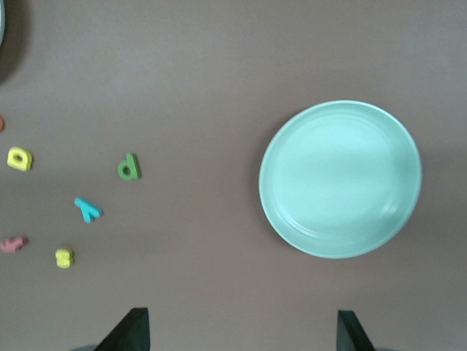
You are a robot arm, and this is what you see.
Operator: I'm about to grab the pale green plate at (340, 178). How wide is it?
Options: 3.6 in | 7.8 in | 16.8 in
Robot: 7.8 in
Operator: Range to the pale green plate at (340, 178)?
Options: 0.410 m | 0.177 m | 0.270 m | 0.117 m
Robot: 0.410 m
